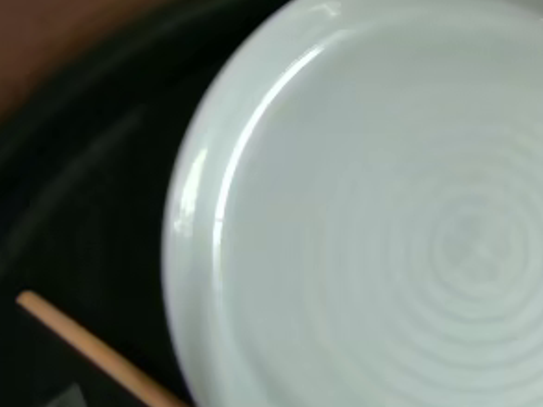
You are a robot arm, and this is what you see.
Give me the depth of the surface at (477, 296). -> 186 mm
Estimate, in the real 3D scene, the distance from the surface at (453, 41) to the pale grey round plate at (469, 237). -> 69 mm
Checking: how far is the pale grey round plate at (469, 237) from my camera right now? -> 190 mm
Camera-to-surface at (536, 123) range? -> 195 mm
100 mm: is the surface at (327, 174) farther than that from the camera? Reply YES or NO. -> YES
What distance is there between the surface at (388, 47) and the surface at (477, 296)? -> 89 mm
